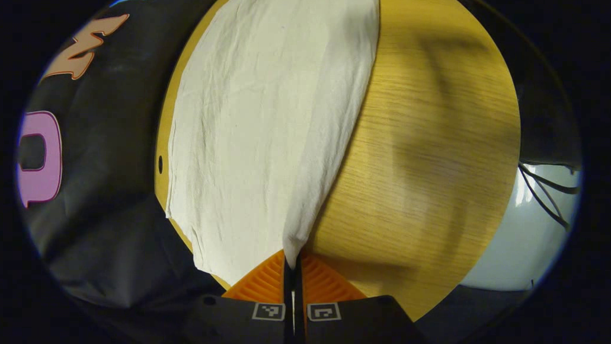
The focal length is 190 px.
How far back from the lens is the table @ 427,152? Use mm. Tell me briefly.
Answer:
82 mm, roughly.
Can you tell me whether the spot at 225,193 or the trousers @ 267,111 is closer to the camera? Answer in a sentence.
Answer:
I'd say the trousers @ 267,111.
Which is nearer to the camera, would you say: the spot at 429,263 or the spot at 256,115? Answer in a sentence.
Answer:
It looks like the spot at 429,263 is nearer.
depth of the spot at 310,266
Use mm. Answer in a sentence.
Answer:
It's roughly 107 mm from the lens.
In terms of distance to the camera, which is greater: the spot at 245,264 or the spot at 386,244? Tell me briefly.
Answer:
The spot at 245,264, by depth.
